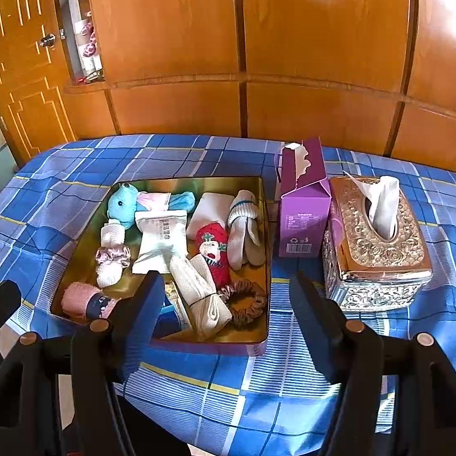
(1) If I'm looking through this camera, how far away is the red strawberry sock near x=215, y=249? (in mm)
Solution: 342 millimeters
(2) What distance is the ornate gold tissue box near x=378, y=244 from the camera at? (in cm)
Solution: 23.6 centimeters
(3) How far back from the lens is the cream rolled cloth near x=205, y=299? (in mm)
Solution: 283 millimeters
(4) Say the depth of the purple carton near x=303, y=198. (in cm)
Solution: 27.8 centimeters
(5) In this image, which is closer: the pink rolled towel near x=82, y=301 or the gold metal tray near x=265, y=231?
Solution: the pink rolled towel
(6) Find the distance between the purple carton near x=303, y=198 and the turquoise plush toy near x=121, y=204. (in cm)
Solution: 28.4 centimeters
